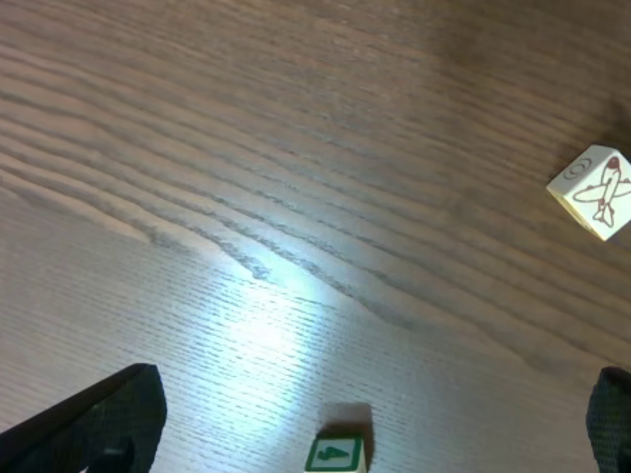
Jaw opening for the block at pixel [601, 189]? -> 32 mm
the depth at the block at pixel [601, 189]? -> 205 mm
